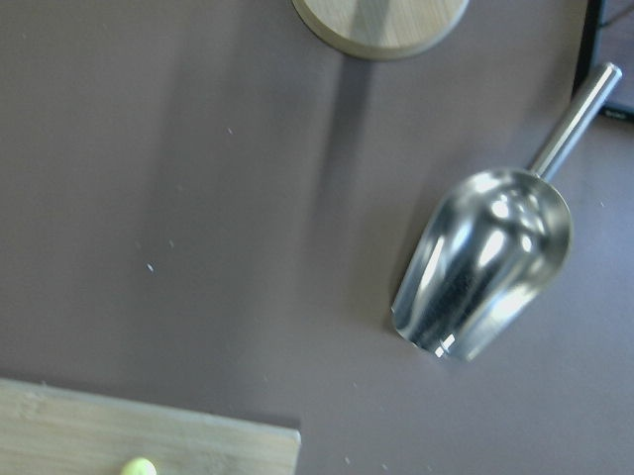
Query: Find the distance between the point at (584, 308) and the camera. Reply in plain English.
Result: The point at (584, 308) sits about 36.5 centimetres away.
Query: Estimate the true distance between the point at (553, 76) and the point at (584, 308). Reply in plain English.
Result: approx 19.0 centimetres
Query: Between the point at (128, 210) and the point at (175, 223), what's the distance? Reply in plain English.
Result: About 3.6 centimetres apart.
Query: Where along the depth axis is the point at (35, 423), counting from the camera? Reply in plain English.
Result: 31.2 centimetres.
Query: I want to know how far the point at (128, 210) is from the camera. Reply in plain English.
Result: 34.1 centimetres.
